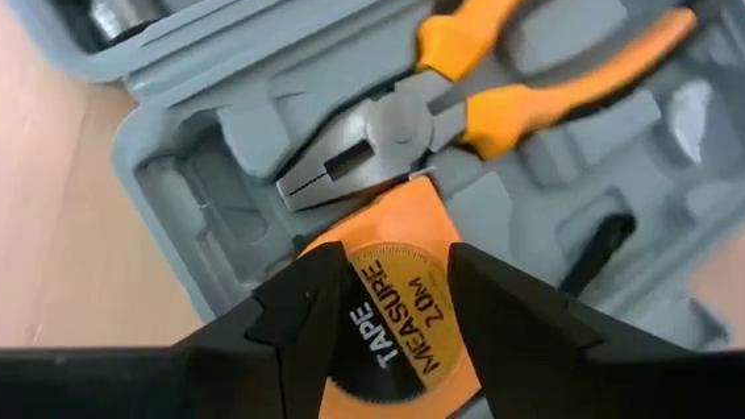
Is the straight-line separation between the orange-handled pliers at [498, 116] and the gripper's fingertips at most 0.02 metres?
Nope
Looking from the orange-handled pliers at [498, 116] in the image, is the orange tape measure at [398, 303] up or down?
down
